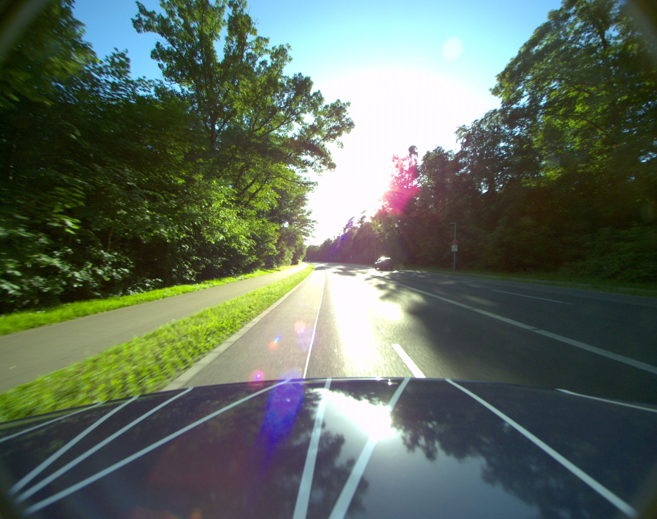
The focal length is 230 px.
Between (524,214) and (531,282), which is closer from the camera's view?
(531,282)

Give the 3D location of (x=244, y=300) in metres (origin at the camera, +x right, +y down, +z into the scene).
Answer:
(-3.58, 1.62, 9.66)

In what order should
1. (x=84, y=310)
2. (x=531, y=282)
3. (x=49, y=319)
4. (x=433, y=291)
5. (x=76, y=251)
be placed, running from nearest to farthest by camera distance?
(x=49, y=319) < (x=84, y=310) < (x=76, y=251) < (x=433, y=291) < (x=531, y=282)

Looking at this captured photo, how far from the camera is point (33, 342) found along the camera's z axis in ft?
16.4

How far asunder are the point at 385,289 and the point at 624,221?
69.4 feet

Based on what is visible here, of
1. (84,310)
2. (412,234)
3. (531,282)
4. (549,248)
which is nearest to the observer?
(84,310)

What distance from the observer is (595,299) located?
7.84 metres

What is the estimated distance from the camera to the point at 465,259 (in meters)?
27.1

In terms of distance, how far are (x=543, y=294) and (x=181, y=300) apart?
14.9m

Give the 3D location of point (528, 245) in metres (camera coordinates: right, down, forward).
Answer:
(16.02, -1.34, 18.58)

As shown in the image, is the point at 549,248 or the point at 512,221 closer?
the point at 549,248

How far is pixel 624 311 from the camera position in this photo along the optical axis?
248 inches

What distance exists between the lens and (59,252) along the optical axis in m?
6.75

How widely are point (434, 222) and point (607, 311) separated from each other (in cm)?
3240

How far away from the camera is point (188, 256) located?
1440 centimetres

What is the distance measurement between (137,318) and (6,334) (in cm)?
230

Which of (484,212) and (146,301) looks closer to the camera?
(146,301)

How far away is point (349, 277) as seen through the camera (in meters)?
20.2

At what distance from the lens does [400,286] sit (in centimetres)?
1288

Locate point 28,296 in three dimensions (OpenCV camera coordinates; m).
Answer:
(-8.10, 0.92, 6.21)

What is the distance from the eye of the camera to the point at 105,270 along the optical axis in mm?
8719

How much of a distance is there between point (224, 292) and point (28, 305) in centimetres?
663

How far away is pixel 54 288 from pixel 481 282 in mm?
18137
